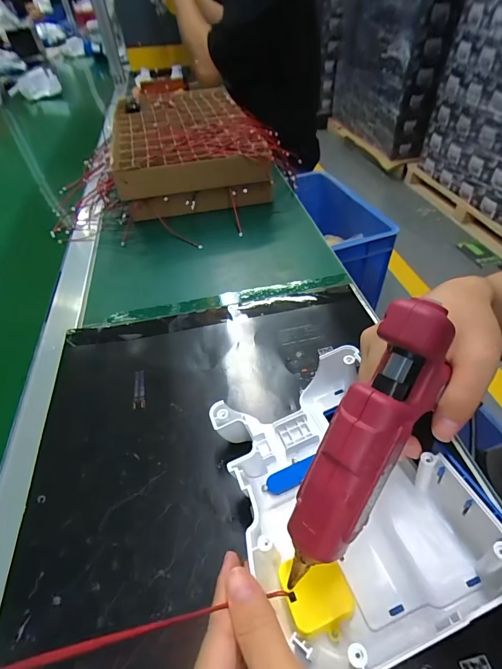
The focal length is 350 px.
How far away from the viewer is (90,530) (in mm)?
269

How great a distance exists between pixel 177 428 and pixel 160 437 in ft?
0.06

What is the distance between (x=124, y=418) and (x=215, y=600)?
187 millimetres

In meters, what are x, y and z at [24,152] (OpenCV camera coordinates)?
(-0.939, -0.755, 1.460)

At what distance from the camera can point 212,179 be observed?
55.1 centimetres

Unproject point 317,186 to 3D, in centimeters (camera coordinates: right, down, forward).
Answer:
(21.4, -47.5, 113.4)

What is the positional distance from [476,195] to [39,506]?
210.3 cm

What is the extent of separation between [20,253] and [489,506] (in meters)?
1.33

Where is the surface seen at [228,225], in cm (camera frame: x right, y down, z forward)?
(-3.7, -17.8, 57.6)

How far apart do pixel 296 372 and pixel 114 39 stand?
168.4 cm

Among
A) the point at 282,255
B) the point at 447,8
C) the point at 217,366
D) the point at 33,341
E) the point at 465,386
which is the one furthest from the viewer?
the point at 447,8

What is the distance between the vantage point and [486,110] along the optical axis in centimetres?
159.9

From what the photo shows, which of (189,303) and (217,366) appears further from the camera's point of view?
(189,303)

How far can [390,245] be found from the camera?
866 millimetres

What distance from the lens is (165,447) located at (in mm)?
313

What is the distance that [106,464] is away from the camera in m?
0.30

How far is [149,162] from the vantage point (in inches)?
21.40

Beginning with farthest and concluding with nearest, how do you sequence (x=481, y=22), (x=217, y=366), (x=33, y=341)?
(x=481, y=22)
(x=33, y=341)
(x=217, y=366)

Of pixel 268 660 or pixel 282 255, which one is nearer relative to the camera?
pixel 268 660

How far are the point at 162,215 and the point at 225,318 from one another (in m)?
0.28

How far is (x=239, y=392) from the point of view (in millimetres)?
349

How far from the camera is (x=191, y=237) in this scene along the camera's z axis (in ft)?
1.81

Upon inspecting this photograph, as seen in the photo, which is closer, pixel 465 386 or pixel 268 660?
pixel 268 660
